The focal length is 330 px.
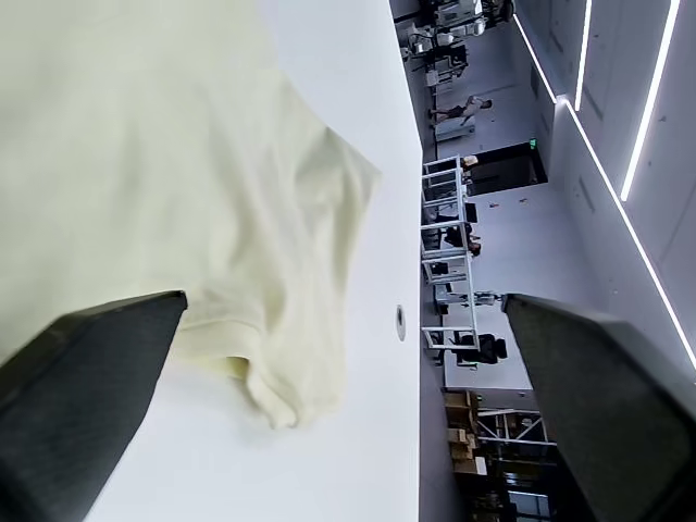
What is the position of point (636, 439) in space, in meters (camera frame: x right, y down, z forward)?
(0.047, 0.026, 0.053)

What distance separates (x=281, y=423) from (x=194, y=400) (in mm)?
65

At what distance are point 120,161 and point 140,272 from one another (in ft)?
0.138

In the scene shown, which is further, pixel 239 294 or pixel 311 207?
pixel 311 207

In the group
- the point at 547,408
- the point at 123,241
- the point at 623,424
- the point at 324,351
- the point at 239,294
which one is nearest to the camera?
the point at 623,424

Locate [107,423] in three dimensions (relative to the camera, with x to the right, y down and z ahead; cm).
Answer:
(-4.7, 2.8, 6.4)

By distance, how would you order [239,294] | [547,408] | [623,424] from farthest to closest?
[239,294] > [547,408] > [623,424]

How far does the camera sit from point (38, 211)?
0.098 meters

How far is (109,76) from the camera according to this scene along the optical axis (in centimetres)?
12.3

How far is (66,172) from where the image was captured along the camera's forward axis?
0.107 meters

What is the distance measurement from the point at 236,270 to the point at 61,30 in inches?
4.33

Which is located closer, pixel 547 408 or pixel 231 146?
pixel 547 408

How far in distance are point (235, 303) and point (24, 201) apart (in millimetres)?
89

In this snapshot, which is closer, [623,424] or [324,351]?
[623,424]

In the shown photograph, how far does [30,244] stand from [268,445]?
0.506 feet

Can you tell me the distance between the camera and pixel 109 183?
119 mm

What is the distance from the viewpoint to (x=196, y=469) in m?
0.146

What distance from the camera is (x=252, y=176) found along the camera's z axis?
0.656 feet

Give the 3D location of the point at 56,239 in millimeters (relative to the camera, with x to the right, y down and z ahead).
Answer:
(-90, -12, 102)

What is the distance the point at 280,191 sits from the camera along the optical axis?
0.739 feet

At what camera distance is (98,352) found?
61 mm

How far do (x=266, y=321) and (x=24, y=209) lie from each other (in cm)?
11.4

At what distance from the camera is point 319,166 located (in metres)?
0.279
